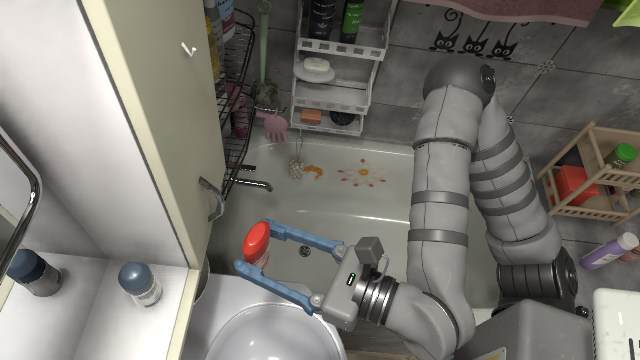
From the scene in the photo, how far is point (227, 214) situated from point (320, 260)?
499 millimetres

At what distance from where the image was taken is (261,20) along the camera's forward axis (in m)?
1.073

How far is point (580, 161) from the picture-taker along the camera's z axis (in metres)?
1.664

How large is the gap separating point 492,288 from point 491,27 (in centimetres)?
91.9

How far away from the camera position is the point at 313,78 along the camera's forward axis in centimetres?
125.9

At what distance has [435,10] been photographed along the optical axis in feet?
3.784

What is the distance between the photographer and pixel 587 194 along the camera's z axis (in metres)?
1.452

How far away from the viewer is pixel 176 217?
510 mm

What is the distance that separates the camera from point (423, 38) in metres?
1.233

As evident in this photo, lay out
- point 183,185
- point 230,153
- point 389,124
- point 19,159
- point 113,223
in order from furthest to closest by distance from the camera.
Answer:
point 389,124, point 230,153, point 113,223, point 183,185, point 19,159

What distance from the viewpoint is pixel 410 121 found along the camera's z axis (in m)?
1.539

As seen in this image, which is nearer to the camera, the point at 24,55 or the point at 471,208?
the point at 24,55

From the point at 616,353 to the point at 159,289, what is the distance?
1.825 ft

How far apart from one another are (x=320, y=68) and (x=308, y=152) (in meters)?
0.443

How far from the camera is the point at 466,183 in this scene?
53.8cm

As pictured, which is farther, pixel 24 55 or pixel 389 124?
pixel 389 124

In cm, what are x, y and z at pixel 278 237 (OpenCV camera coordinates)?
(-6.0, 8.3, 60.5)

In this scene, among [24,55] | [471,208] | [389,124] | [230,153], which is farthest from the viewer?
[471,208]

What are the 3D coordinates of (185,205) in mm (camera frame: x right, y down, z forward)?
(-167, 32, 521)

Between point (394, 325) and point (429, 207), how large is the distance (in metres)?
0.149

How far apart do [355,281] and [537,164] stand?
1.429 m

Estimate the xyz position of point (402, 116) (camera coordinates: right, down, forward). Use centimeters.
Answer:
(29.9, -23.0, 152.0)

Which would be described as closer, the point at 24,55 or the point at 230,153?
the point at 24,55
